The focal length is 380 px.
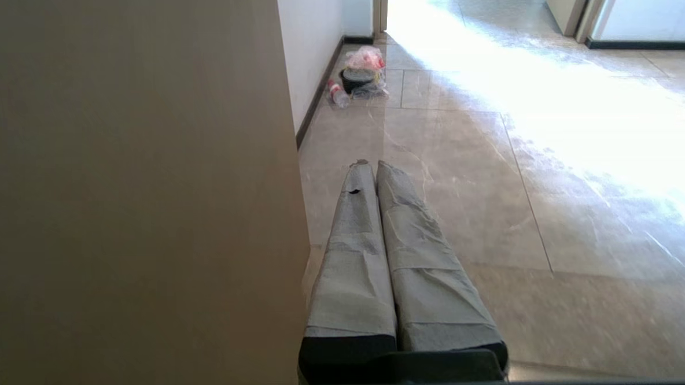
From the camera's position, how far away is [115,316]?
21.9 centimetres

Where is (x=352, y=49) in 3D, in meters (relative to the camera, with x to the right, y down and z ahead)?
(0.053, -0.809, 2.129)

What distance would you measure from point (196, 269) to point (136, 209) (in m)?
0.095

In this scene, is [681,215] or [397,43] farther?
[397,43]

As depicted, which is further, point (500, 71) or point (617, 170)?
point (500, 71)

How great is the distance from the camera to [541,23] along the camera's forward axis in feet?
7.895

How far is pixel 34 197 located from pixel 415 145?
1285mm

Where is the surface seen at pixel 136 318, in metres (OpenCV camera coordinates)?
(-0.130, 0.080, 0.237)

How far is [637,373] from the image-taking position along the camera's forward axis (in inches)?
29.38

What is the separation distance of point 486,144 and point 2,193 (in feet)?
4.570

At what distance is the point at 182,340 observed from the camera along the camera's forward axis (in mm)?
295

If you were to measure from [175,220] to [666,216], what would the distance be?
4.265 ft

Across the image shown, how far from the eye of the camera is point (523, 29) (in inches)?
91.94

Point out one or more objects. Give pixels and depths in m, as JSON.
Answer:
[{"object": "tan door panel", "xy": [133, 181], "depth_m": 0.226}]

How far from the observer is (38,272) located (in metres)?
0.167

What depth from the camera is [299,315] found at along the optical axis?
70.6 cm

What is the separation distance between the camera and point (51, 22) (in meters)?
0.166

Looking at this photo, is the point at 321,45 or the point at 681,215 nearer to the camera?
the point at 681,215
